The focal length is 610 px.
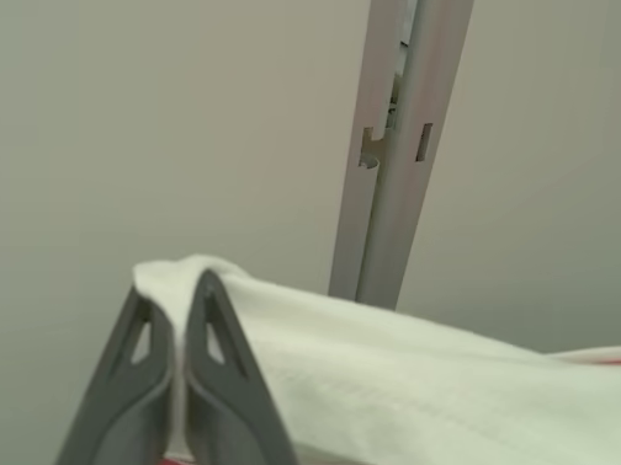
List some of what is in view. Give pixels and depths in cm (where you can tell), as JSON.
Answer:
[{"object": "garment", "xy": [478, 423]}, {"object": "metal post", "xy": [417, 78], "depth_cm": 51.4}]

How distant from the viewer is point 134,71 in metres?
0.421

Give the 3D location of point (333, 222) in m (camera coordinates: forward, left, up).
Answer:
(0.559, -0.018, 0.010)

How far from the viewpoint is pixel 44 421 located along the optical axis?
557mm

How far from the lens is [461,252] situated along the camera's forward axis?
2.085ft

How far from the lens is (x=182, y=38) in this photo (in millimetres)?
423

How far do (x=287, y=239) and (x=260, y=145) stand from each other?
0.323 ft

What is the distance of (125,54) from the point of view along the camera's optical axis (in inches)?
16.24

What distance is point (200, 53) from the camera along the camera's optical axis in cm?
43.4

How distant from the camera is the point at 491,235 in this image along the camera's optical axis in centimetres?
63.6

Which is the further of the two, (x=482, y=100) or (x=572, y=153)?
(x=572, y=153)

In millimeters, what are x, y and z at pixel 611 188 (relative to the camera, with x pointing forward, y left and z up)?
(659, -280, 41)

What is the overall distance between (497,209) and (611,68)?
14.6cm

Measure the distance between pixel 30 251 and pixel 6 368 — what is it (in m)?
0.133

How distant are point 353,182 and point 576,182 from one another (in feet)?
0.739

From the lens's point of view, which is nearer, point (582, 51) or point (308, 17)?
point (308, 17)

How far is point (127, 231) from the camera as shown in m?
0.485

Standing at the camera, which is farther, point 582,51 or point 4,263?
point 582,51
